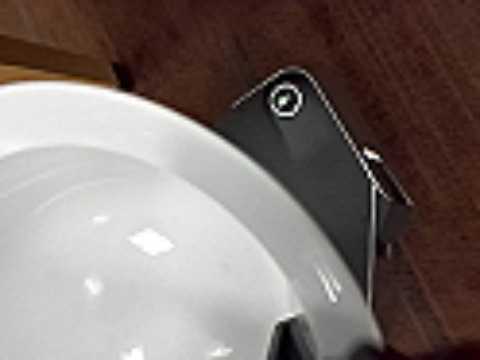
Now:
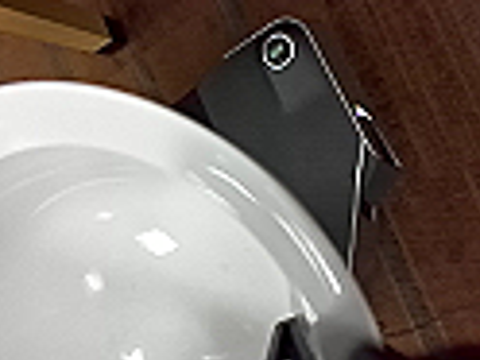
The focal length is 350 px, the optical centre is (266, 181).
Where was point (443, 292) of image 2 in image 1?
[463, 321]
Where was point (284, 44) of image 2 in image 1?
[292, 94]
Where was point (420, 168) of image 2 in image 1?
[430, 198]
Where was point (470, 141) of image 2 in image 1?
[478, 170]
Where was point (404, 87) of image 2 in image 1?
[409, 120]
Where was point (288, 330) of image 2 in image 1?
on the gripper
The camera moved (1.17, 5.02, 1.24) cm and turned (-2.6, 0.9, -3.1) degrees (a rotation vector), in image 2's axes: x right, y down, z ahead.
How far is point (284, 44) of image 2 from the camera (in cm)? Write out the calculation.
Same point in image 1: (292, 94)
Lens distortion: small
With the camera's turn undone = (292, 94) rotated by (2.6, -0.9, 3.1) degrees = (292, 78)
Disparity in y = 78 − 44 = 34 px
Pixels from centre = 78 − 181 = -103 px
Depth = (focal length × move down − pixels from centre × move ahead) / disparity = (350 × 5.02 − (-103) × 1.24) / 34 = (1757 − (-127.72)) / 34 = 1884.72 / 34 = 55.4 cm
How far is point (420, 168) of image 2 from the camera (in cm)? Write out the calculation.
Same point in image 1: (430, 198)
Lens distortion: small
With the camera's turn undone = (430, 198) rotated by (2.6, -0.9, 3.1) degrees = (422, 191)
Disparity in y = 191 − 168 = 23 px
Pixels from centre = 191 − 181 = 10 px
Depth = (focal length × move down − pixels from centre × move ahead) / disparity = (350 × 5.02 − 10 × 1.24) / 23 = (1757 − 12.4) / 23 = 1744.6 / 23 = 75.9 cm
